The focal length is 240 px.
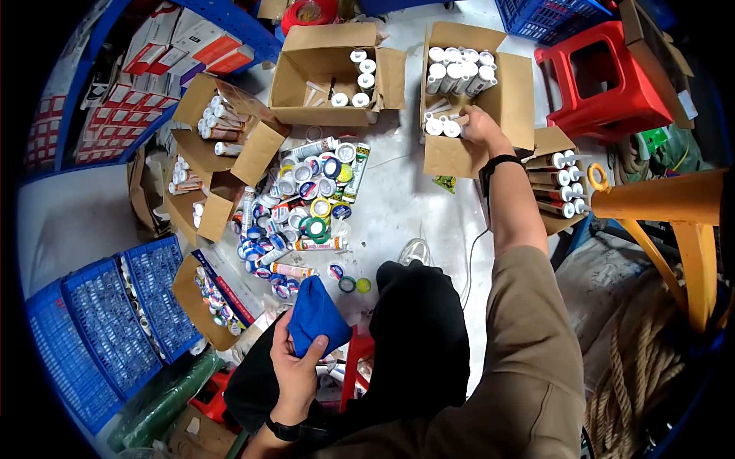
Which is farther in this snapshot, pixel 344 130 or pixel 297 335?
pixel 344 130

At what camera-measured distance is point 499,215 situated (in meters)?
0.340

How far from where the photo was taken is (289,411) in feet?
0.806

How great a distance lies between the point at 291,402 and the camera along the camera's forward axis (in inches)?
9.79

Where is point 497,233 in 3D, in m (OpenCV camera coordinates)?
(0.189, 0.011, 0.348)

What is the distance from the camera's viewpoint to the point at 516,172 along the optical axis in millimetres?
344

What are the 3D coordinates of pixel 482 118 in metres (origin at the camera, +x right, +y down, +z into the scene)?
(0.231, -0.243, 0.456)

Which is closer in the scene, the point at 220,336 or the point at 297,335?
the point at 297,335

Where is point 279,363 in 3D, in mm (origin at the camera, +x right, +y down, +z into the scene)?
(-141, 192, 269)

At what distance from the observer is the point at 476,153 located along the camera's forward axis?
55.7 centimetres

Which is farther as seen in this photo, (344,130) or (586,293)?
(344,130)

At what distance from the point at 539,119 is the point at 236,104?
1065 millimetres

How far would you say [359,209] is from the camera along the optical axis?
2.780ft

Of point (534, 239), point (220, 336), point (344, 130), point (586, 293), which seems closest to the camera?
point (534, 239)

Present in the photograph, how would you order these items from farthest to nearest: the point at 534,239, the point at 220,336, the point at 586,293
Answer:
1. the point at 220,336
2. the point at 586,293
3. the point at 534,239

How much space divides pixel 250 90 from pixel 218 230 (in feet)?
1.952

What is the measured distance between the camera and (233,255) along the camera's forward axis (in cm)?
96.4

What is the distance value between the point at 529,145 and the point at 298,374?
0.707 m

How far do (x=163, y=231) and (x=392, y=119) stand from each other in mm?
1317

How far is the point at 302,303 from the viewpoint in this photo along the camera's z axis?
29.8 cm

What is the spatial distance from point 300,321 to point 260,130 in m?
0.560

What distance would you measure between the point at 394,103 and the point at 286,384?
0.687 metres

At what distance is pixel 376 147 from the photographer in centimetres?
79.6
